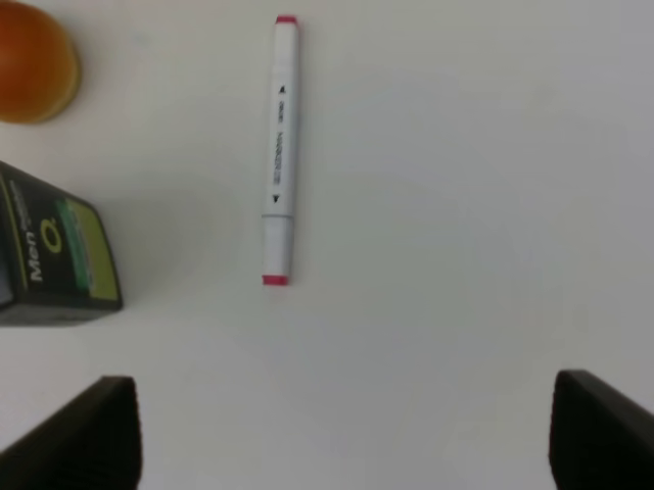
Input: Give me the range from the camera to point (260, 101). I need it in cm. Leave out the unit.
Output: 36.4
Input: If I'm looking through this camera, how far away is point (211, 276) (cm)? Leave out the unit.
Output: 34.6
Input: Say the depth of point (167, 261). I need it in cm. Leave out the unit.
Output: 34.9
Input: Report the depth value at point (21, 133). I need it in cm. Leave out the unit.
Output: 36.7
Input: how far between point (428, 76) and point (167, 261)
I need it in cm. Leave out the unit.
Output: 18.6
